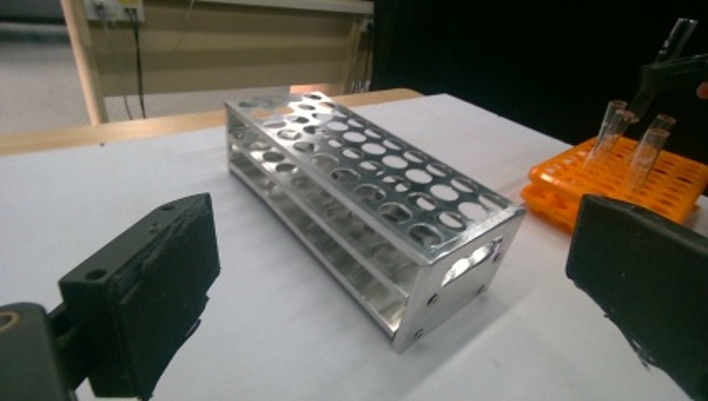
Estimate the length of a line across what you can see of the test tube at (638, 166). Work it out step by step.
Actual size ~ 5.6 cm
Opposite edges: (626, 191), (659, 129)
Size in the image = sqrt((659 - 626)**2 + (191 - 129)**2) = 70 px
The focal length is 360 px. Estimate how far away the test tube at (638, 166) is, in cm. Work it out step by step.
Depth = focal length * actual size / size in the image = 360 * 5.6 / 70 = 28.8 cm
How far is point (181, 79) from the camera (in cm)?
147.9
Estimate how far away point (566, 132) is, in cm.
109.5
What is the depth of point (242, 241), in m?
0.28
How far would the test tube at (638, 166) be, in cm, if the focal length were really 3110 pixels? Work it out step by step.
Depth = focal length * actual size / size in the image = 3110 * 5.6 / 70 = 248.8 cm
